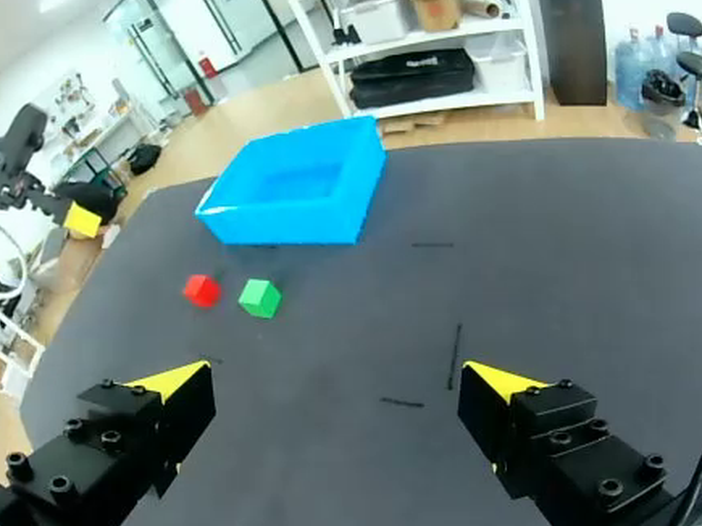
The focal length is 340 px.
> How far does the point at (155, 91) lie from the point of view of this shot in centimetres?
339 centimeters
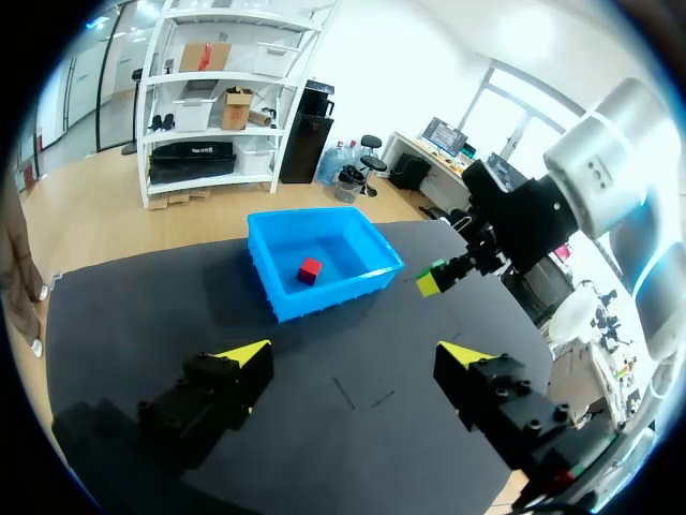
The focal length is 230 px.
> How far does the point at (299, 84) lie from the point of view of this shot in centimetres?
119 centimeters
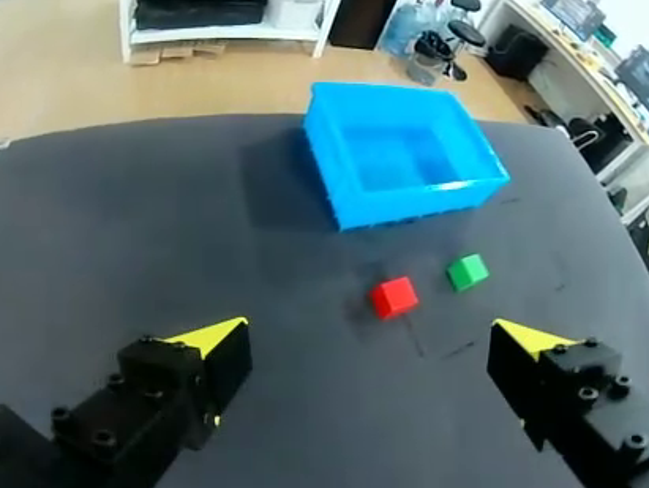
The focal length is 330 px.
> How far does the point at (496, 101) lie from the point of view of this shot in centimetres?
208 centimeters
